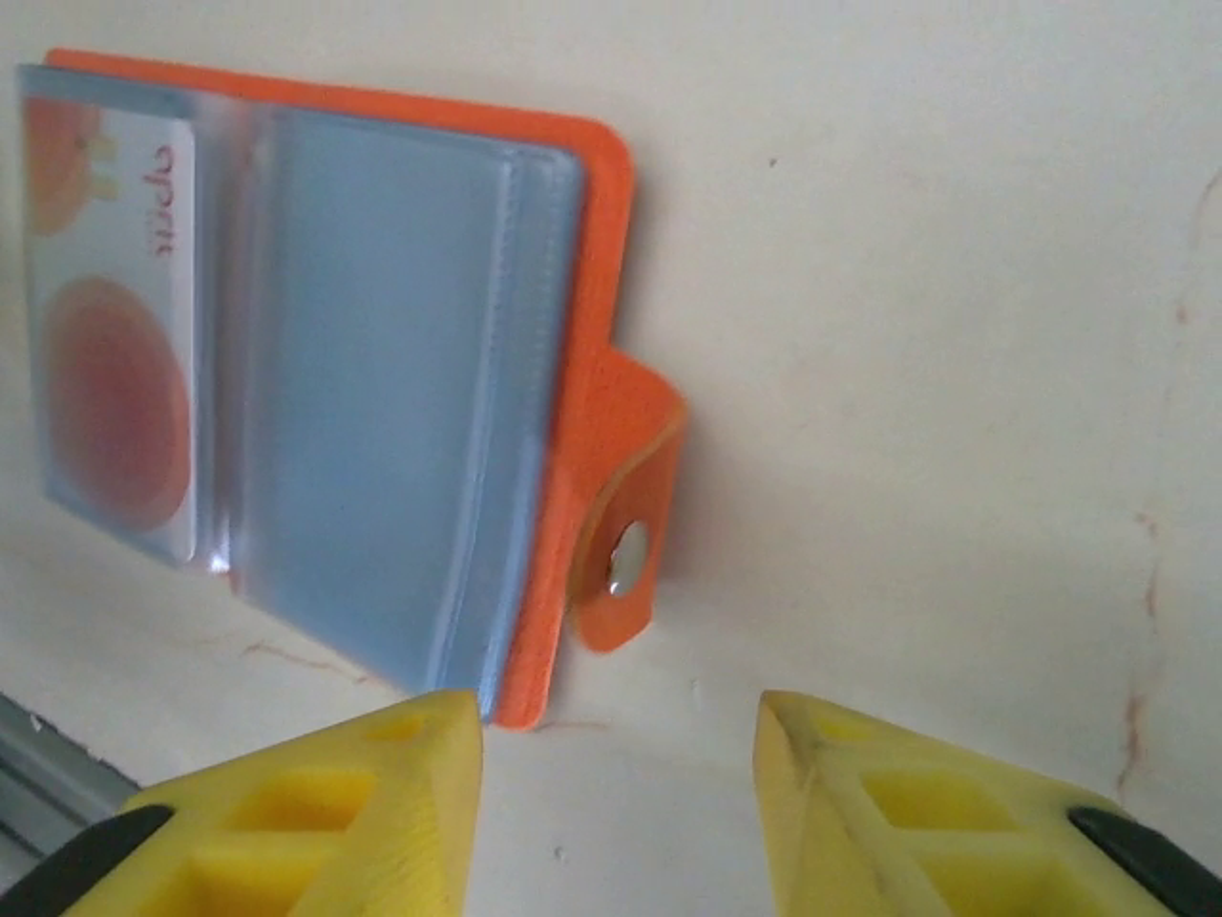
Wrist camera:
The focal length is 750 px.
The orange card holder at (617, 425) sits 11 cm from the camera.
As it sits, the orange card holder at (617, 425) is 3 cm tall.
